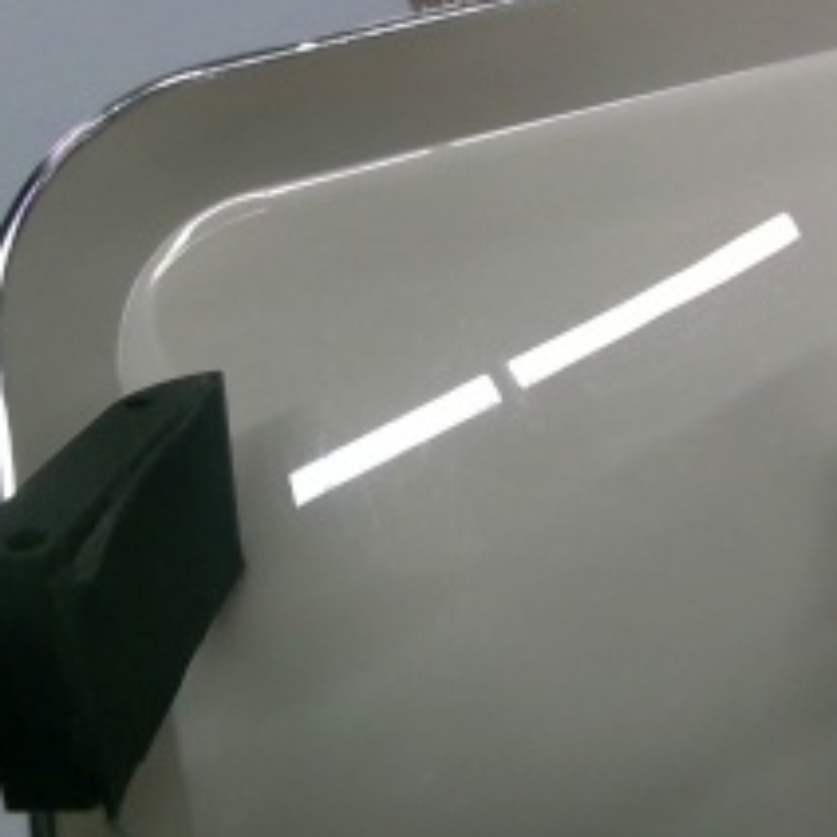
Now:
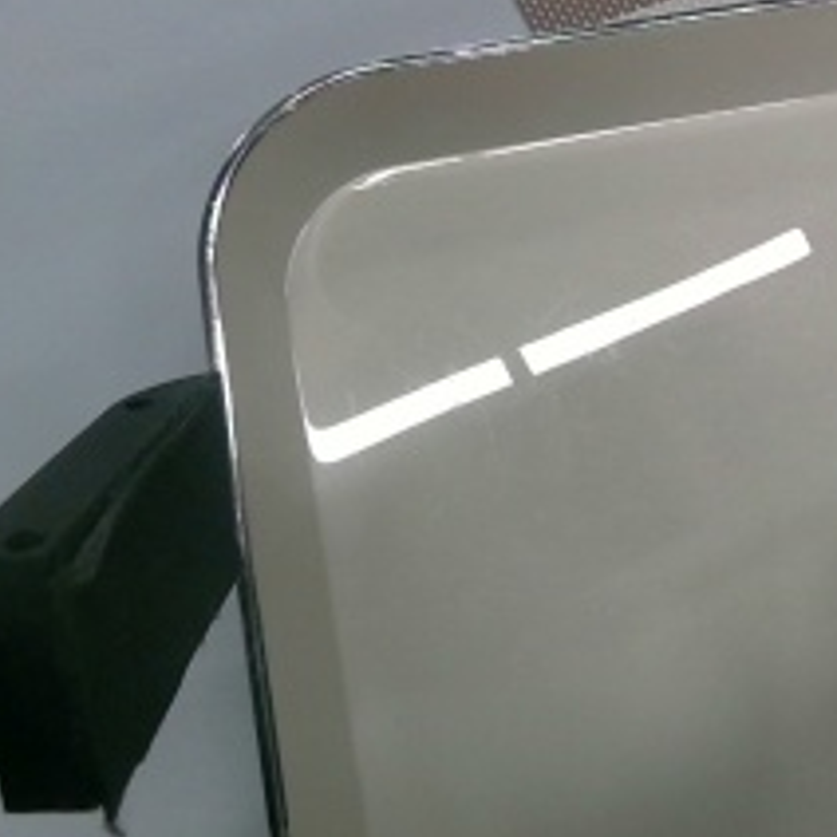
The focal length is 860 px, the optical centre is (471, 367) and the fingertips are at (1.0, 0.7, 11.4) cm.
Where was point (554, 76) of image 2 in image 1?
[435, 65]
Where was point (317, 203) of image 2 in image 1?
[154, 247]
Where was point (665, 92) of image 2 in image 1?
[581, 75]
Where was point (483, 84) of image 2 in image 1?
[345, 82]
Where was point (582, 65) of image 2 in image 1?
[466, 48]
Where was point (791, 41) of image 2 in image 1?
[721, 2]
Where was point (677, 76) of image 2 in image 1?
[590, 55]
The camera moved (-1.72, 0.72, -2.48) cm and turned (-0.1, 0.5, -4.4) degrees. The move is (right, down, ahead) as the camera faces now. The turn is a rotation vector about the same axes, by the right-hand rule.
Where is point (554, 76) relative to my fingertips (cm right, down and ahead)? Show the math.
In image 1: (435, 65)
Lens distortion: small
Without the rotation = (435, 65) rotated by (0.1, -0.5, 4.4) degrees = (451, 61)
Parallax in x = 451 - 554 = -103 px
Pixels from centre = 451 - 471 = -20 px
Depth = (focal length * move right - pixels from centre * move ahead) / parallax = (860 * (-1.72) - (-20) * (-2.48)) / (-103) = (-1479.2 - 49.6) / (-103) = -1528.8 / (-103) = 14.8 cm
Right of the camera = (x - centre x) * depth / focal length = (554 - 471) * 14.8 / 860 = 1.4 cm
Down from the camera = (y - centre y) * depth / focal length = (76 - 367) * 14.8 / 860 = -5.0 cm
From the fingertips = (right, down, depth) - fingertips = (1.4, -5.0, 14.8) - (1.0, 0.7, 11.4) = (0.4, -5.7, 3.4) cm
Between the fingers? no
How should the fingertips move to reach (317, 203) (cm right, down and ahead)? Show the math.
In image 1: (154, 247)
Lens distortion: small
Without the rotation = (154, 247) rotated by (0.1, -0.5, 4.4) degrees = (156, 221)
Parallax in x = 156 - 317 = -161 px
Pixels from centre = 156 - 471 = -315 px
Depth = (focal length * move right - pixels from centre * move ahead) / parallax = (860 * (-1.72) - (-315) * (-2.48)) / (-161) = (-1479.2 - 781.2) / (-161) = -2260.4 / (-161) = 14.0 cm
Right of the camera = (x - centre x) * depth / focal length = (317 - 471) * 14.0 / 860 = -2.5 cm
Down from the camera = (y - centre y) * depth / focal length = (203 - 367) * 14.0 / 860 = -2.7 cm
From the fingertips = (right, down, depth) - fingertips = (-2.5, -2.7, 14.0) - (1.0, 0.7, 11.4) = (-3.5, -3.4, 2.6) cm
Between the fingers? no
